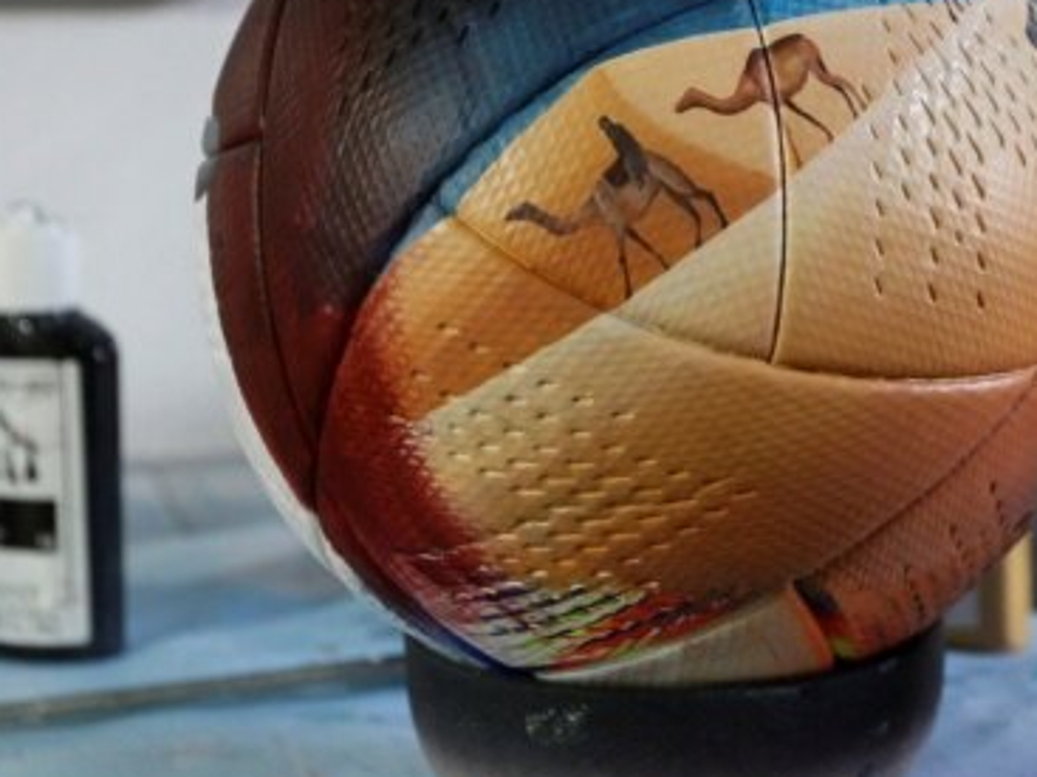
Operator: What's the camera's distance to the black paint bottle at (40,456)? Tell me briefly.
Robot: Close to 37.0 inches.
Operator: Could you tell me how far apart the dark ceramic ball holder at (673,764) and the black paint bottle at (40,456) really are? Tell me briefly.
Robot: About 11.1 inches, straight-line.
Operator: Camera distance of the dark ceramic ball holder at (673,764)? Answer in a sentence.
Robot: That's 29.1 inches.
